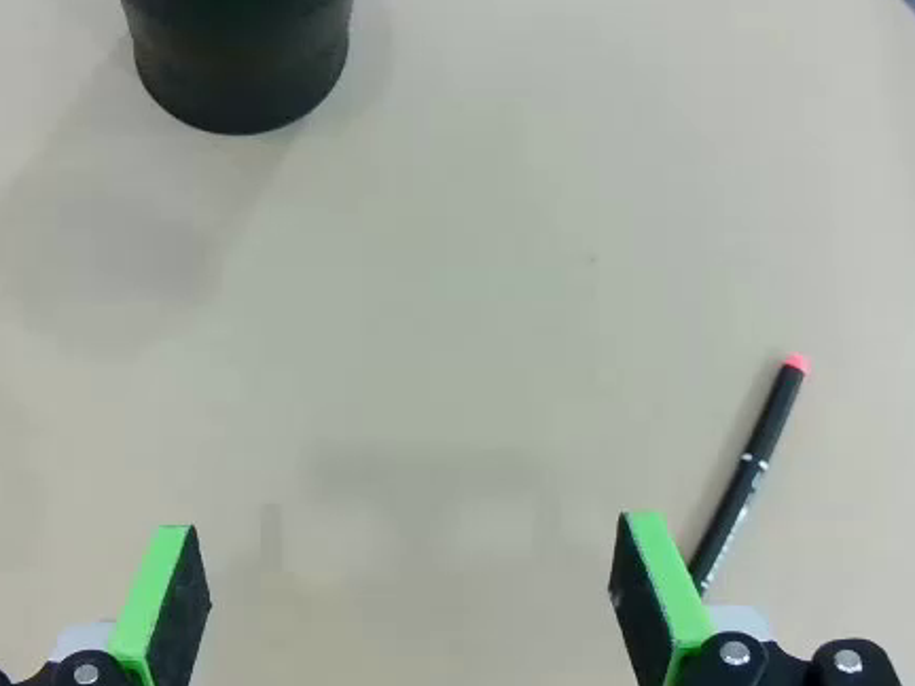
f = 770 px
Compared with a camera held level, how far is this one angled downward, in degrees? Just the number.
75
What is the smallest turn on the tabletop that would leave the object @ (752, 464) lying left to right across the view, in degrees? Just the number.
57
